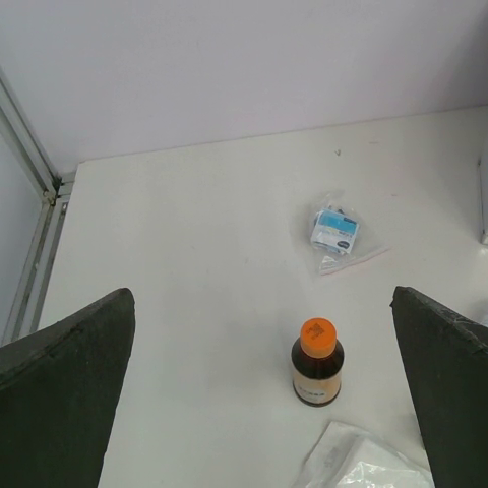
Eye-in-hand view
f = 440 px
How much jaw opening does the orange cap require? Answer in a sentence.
The estimated width of the orange cap is 0.028m.
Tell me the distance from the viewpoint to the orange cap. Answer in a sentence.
The camera is separated from the orange cap by 0.341m.
